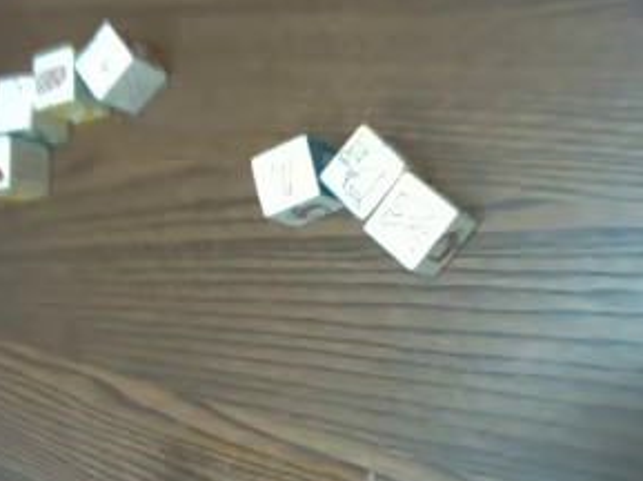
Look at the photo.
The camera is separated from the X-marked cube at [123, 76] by 15in.
